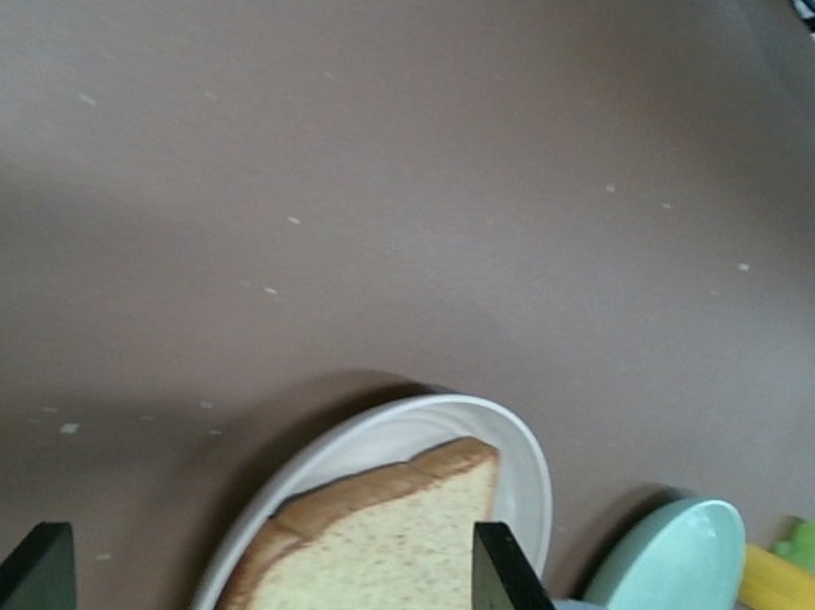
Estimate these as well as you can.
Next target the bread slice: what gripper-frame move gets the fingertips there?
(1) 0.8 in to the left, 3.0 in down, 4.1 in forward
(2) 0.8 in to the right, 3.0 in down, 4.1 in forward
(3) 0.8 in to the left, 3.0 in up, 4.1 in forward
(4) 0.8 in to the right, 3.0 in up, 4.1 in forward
(2) 0.8 in to the right, 3.0 in down, 4.1 in forward
